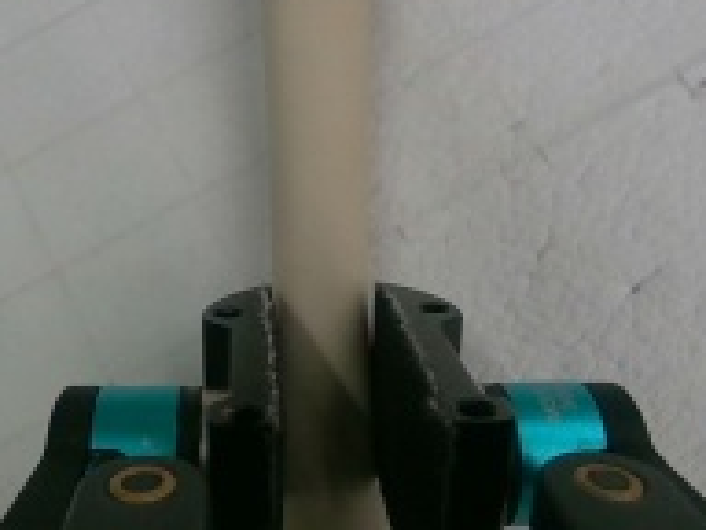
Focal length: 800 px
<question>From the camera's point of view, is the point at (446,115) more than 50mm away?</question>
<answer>Yes</answer>
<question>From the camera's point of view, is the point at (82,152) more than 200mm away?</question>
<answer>No</answer>
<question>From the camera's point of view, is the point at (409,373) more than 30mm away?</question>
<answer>Yes</answer>
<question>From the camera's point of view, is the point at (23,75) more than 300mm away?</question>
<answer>No</answer>
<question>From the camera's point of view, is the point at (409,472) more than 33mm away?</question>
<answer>Yes</answer>
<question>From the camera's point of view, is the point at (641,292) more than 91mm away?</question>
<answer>Yes</answer>
